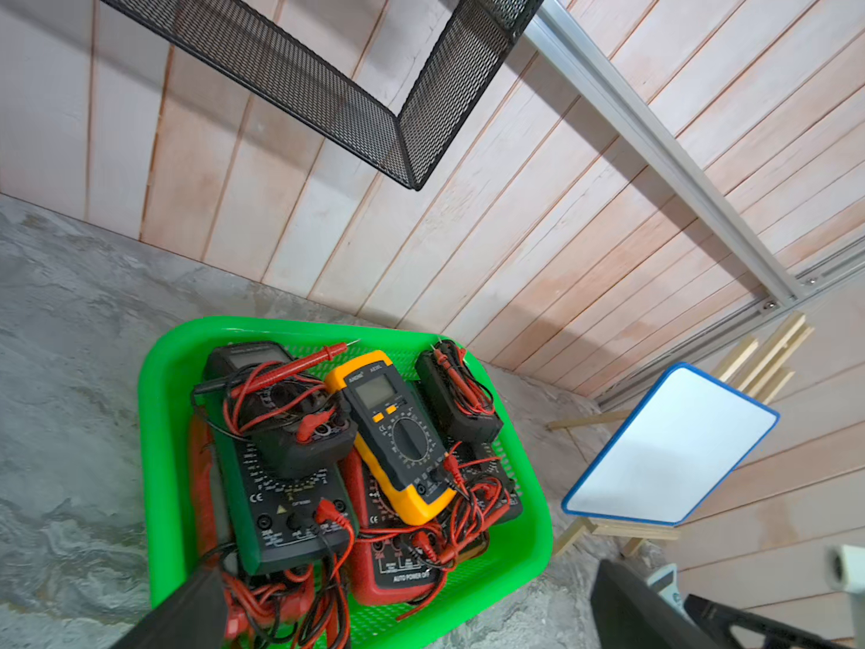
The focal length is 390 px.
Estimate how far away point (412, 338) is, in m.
0.449
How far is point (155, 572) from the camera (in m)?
0.219
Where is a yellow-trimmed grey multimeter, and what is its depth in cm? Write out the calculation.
Position in the image: (401, 447)
Edge pixels: (350, 361), (438, 512)
Span in the image = √((438 − 350)² + (512 − 361)²) = 175 px
Actual span ≈ 13.7 cm
Distance from the camera = focal length × actual span ÷ span in the image = 390 × 13.7 ÷ 175 = 30.5 cm
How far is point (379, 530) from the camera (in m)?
0.308
